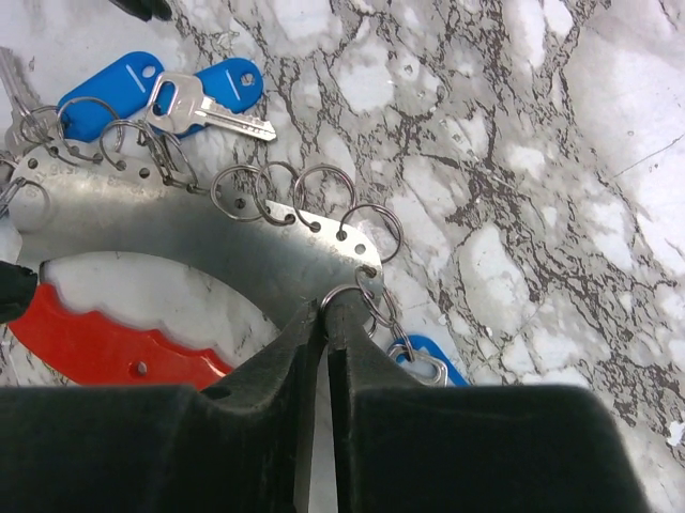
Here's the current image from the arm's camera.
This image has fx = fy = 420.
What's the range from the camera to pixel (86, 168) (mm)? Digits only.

163

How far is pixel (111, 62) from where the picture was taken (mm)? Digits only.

172

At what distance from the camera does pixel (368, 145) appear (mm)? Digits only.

164

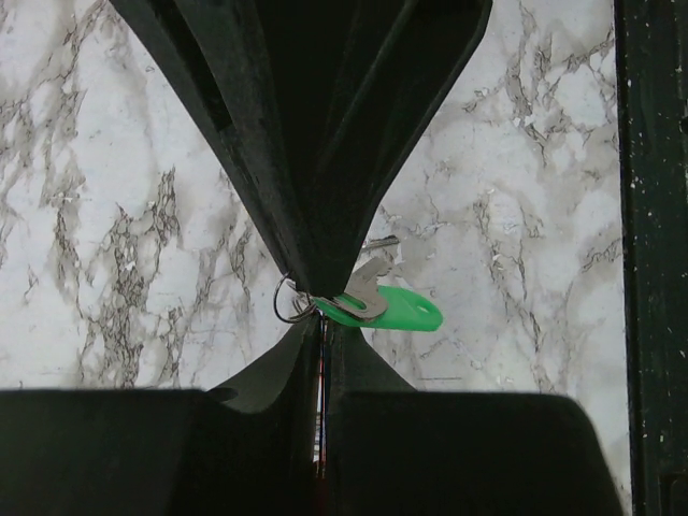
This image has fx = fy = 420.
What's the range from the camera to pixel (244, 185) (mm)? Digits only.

96

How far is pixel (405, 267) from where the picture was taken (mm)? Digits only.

336

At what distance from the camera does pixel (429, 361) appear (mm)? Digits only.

321

